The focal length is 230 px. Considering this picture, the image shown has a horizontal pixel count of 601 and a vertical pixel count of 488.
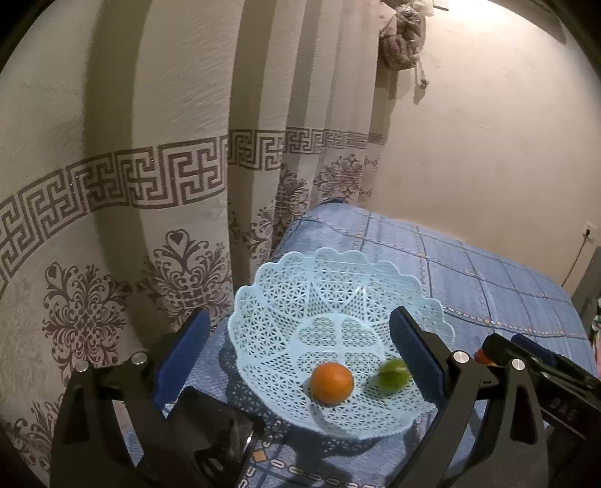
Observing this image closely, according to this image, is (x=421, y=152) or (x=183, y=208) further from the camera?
(x=421, y=152)

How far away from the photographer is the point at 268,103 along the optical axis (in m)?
0.23

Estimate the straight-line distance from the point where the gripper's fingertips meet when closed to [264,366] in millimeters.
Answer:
89

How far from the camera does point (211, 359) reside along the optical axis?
0.20 metres

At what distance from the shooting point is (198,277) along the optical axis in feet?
0.66

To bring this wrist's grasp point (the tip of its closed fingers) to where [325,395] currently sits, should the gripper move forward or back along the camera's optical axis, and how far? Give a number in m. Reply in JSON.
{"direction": "forward", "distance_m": 0.025}

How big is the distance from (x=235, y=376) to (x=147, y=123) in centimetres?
22.2

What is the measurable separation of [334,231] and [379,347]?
0.24 m

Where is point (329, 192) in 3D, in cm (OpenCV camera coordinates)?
(8.8, -15.1, 63.6)

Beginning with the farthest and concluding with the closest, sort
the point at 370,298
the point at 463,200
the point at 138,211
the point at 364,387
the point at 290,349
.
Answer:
the point at 463,200
the point at 370,298
the point at 290,349
the point at 364,387
the point at 138,211

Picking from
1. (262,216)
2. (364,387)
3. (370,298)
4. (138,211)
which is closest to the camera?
(138,211)

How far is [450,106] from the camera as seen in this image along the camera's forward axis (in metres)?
0.76

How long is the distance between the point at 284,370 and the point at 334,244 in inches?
9.47

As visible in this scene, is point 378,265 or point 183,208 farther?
point 378,265

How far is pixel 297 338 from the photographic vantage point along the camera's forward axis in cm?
23.2

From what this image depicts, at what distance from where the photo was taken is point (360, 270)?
28.0 cm

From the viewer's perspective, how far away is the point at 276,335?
0.22 m

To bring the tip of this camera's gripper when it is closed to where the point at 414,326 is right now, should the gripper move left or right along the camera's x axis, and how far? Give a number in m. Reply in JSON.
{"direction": "right", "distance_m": 0.051}

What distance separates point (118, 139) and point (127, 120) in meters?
0.02

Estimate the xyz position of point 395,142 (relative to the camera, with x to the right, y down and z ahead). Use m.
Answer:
(0.471, -0.508, 0.974)

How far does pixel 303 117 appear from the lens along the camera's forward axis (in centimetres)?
36.5

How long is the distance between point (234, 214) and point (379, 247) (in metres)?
0.25

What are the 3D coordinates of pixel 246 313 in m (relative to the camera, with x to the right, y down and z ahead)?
(-0.049, 0.062, 0.206)

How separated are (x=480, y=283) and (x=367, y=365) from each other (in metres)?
0.31

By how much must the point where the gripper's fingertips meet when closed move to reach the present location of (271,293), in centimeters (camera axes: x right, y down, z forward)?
(-2.8, 1.6, 11.3)

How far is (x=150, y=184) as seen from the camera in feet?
0.47

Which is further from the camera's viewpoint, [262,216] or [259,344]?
[262,216]
